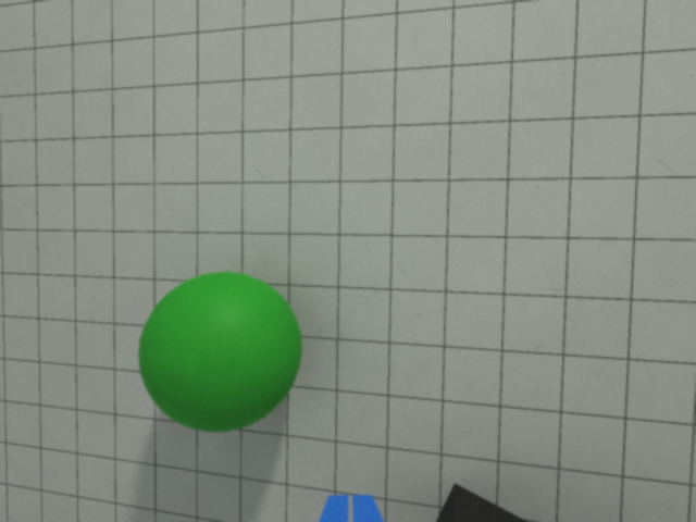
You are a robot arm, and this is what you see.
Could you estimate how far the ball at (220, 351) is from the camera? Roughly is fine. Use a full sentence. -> The distance from the camera to the ball at (220, 351) is 16 cm.
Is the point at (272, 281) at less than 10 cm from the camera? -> Nope
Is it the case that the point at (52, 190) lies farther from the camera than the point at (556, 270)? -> Yep
